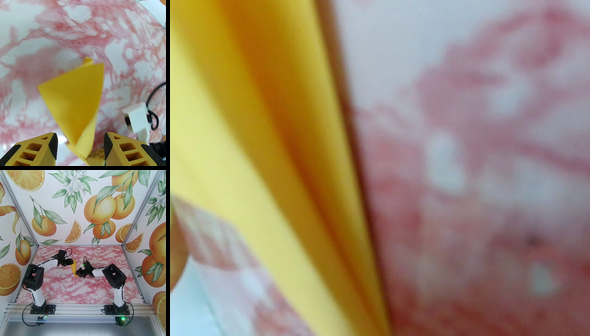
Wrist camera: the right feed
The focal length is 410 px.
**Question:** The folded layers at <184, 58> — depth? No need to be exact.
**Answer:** 6 cm

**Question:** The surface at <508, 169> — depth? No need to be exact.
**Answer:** 4 cm

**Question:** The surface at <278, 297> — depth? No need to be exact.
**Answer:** 15 cm

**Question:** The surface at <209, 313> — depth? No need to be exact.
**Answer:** 62 cm

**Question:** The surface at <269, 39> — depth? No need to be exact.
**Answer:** 6 cm

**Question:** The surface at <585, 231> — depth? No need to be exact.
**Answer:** 4 cm

